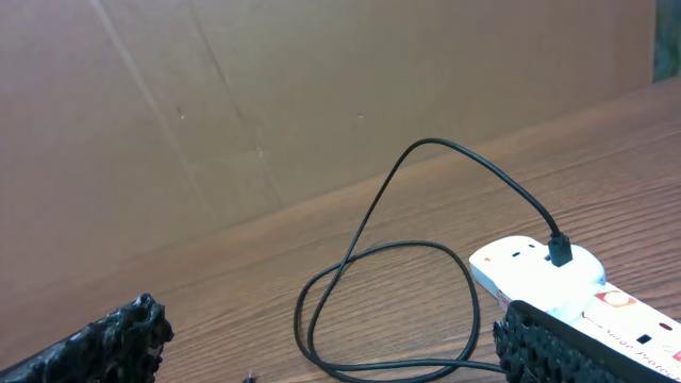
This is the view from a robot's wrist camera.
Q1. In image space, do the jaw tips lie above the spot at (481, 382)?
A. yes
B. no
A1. A.

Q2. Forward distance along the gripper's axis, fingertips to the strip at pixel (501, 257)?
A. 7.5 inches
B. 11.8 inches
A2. A.

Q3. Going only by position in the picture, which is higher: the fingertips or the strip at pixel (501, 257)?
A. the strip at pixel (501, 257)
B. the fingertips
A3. A.

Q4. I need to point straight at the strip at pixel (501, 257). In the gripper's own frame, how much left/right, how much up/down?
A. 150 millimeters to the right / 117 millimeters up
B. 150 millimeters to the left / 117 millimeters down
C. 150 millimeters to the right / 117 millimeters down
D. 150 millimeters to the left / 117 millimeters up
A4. C.

